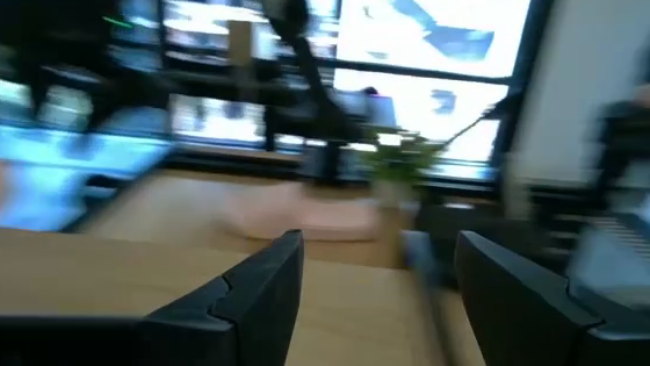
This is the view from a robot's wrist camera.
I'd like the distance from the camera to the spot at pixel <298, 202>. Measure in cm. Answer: about 57.2 centimetres
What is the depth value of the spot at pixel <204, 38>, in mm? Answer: about 1052 millimetres
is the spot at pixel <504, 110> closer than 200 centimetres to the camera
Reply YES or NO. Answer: YES
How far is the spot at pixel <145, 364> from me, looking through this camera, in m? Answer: about 0.038 metres
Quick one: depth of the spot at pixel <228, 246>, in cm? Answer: about 53.1 centimetres
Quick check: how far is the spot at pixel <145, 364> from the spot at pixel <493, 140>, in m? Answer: about 0.898 metres
